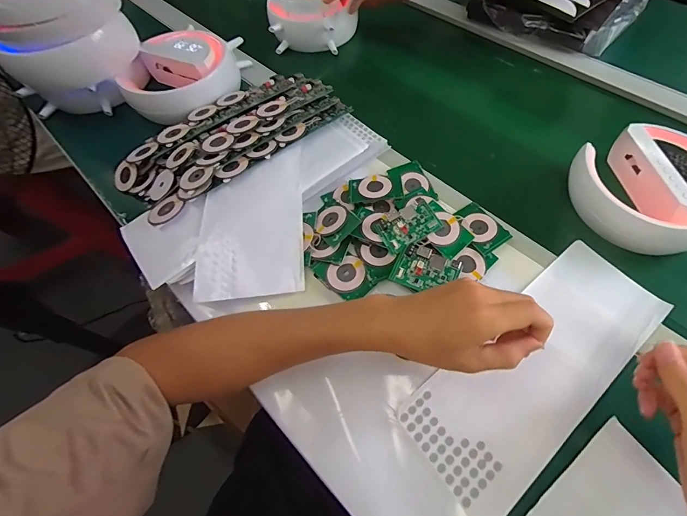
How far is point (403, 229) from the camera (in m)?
0.39
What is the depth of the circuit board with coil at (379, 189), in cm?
42.9
